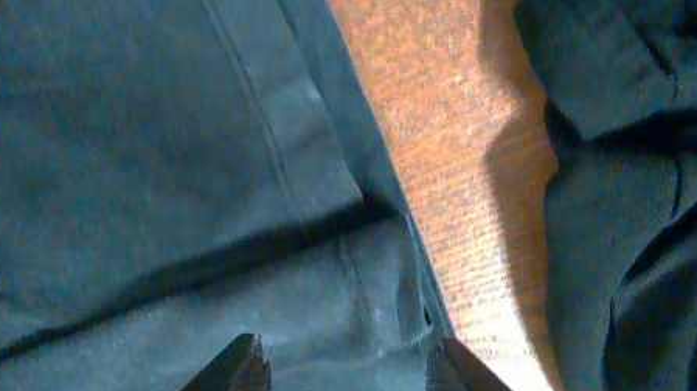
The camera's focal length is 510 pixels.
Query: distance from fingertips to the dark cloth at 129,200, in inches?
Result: It measures 4.8 inches.
